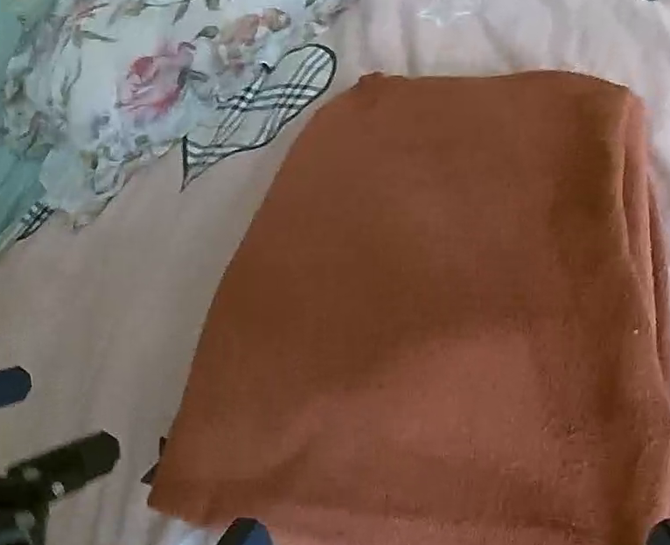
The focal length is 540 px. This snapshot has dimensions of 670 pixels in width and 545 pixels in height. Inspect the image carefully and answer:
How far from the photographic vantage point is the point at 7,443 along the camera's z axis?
0.417 meters

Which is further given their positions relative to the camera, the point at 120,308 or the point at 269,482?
the point at 120,308

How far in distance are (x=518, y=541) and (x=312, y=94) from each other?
439 mm

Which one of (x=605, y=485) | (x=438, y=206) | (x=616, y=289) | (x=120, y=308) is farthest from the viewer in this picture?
(x=120, y=308)

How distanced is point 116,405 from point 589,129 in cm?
36.3

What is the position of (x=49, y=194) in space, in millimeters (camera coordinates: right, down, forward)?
(-361, -111, 611)

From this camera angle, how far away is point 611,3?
38.0cm

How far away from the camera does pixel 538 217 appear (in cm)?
24.9

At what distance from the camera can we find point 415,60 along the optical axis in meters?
0.455

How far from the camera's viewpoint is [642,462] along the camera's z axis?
0.165 meters

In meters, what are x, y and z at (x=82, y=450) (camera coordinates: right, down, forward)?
(-0.093, 0.056, 0.171)

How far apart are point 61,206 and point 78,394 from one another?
0.286m

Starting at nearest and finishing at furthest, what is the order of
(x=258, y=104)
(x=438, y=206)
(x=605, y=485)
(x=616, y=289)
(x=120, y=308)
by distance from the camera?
(x=605, y=485) → (x=616, y=289) → (x=438, y=206) → (x=120, y=308) → (x=258, y=104)

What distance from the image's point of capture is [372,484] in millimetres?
212

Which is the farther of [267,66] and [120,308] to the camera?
[267,66]

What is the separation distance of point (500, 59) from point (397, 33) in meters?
0.126

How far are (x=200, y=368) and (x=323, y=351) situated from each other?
77 mm

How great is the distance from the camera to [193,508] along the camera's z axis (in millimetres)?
240

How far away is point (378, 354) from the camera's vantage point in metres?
0.243

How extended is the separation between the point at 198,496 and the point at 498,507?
5.62 inches

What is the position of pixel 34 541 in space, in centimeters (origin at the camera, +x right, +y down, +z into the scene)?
(-9.1, 6.8, 12.4)

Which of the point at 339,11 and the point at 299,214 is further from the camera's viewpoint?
the point at 339,11

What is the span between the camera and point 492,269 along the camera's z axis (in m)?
0.242
